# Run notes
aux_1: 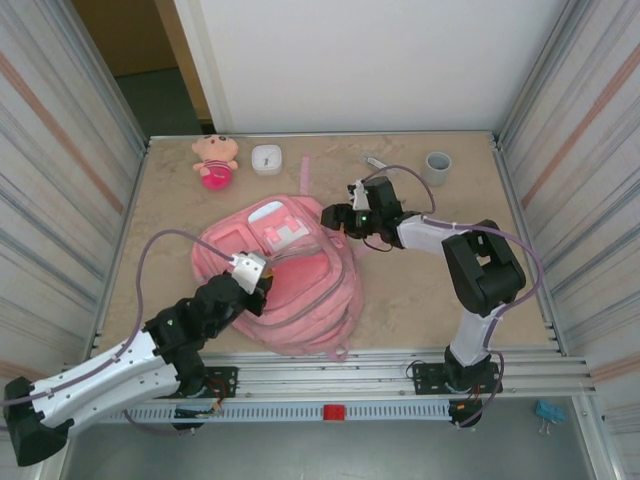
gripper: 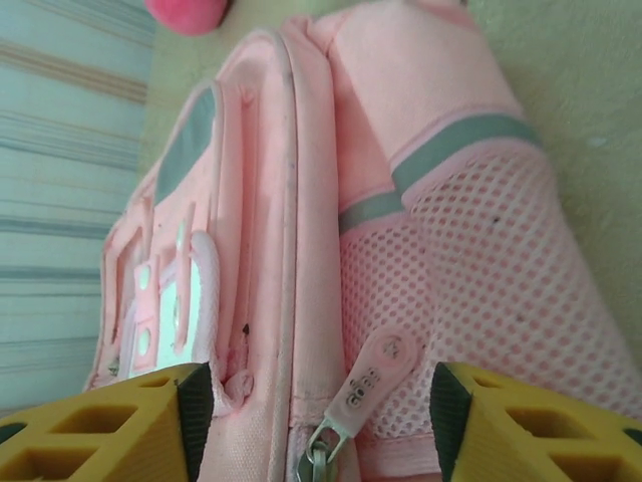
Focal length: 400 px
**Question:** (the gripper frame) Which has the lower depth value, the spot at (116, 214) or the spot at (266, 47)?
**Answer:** The spot at (266, 47).

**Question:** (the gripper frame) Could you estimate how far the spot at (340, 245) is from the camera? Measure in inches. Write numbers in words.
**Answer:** Five inches.

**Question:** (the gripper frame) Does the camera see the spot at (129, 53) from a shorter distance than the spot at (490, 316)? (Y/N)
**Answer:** N.

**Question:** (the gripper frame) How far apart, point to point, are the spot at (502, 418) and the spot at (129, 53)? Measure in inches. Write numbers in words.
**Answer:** Twenty-seven inches.

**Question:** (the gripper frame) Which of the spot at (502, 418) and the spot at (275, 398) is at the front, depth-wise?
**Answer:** The spot at (502, 418).

